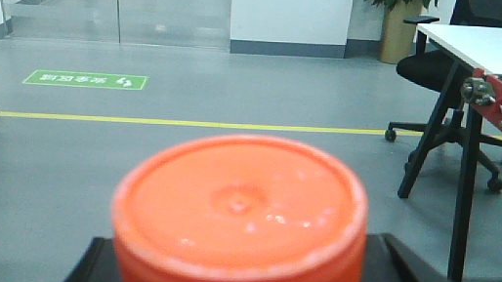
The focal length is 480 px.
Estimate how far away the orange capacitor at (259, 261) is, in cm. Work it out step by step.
Physical span ≈ 3.8 cm
Edge pixels: (117, 261), (361, 261)
Span in the image = 361 - 117 = 244 px
Depth = focal length * physical span / span in the image = 480 * 3.8 / 244 = 7.5 cm
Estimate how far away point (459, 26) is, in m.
1.742
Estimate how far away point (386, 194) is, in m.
2.068
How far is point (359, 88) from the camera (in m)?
3.313
